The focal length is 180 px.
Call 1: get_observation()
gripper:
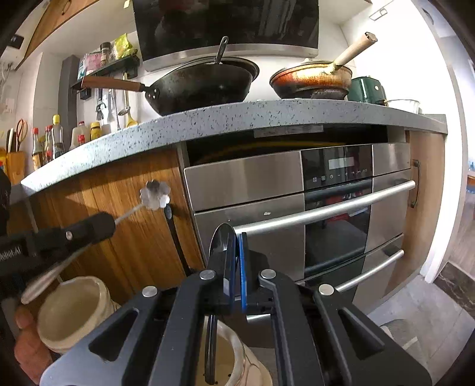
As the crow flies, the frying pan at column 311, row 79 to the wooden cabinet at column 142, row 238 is 23.9 inches.
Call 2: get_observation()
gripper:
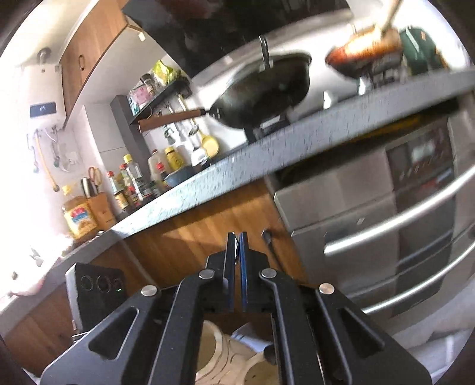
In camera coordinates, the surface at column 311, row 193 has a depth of 10.7 inches.
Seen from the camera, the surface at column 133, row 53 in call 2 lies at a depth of 24.6 inches.
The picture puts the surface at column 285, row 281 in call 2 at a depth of 2.8 inches.
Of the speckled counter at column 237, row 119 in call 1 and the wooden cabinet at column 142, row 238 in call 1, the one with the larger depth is the wooden cabinet.
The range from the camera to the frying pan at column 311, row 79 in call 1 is 17.3 inches.
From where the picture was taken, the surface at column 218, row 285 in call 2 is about 2.9 inches away.
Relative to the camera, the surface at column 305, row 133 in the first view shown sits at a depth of 15.8 inches.
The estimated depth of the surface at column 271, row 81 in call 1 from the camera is 21.9 inches.
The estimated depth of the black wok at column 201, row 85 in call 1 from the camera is 16.0 inches.
